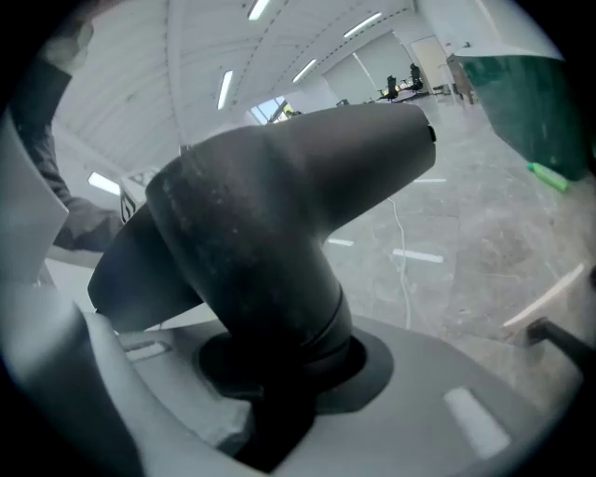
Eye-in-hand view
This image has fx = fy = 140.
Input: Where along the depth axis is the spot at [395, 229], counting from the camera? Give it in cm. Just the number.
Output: 52.4
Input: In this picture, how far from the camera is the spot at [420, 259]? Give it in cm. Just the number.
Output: 38.1
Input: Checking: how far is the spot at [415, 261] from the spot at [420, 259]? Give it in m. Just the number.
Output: 0.017
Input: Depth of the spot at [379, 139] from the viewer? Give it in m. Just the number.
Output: 0.080
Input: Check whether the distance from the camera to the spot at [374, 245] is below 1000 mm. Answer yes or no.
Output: yes
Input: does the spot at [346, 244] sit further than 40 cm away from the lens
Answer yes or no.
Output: yes
